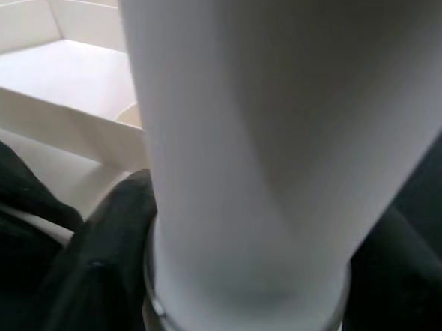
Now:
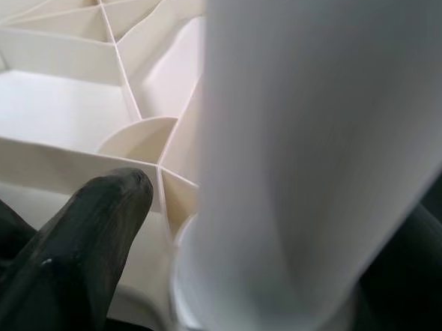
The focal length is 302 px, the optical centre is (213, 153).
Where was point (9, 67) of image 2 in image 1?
[63, 36]
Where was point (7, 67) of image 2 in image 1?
[61, 36]
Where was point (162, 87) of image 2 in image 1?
hidden
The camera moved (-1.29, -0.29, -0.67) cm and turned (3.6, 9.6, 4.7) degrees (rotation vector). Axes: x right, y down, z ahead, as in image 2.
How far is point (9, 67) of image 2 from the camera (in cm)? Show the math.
Same point in image 1: (63, 36)
Lens distortion: small
With the camera's turn undone = (63, 36) rotated by (-3.6, -9.6, -4.7) degrees = (-12, 62)
Parallax in x = -12 − 9 = -21 px
Pixels from centre = -12 − 213 = -225 px
Depth = (focal length × move right − pixels from centre × move ahead) / parallax = (302 × (-1.29) − (-225) × (-0.67)) / (-21) = (-389.58 − 150.75) / (-21) = -540.33 / (-21) = 25.7 cm
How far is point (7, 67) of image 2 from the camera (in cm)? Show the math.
Same point in image 1: (61, 36)
Lens distortion: small
With the camera's turn undone = (61, 36) rotated by (-3.6, -9.6, -4.7) degrees = (-14, 62)
Parallax in x = -14 − 7 = -21 px
Pixels from centre = -14 − 213 = -227 px
Depth = (focal length × move right − pixels from centre × move ahead) / parallax = (302 × (-1.29) − (-227) × (-0.67)) / (-21) = (-389.58 − 152.09) / (-21) = -541.67 / (-21) = 25.8 cm
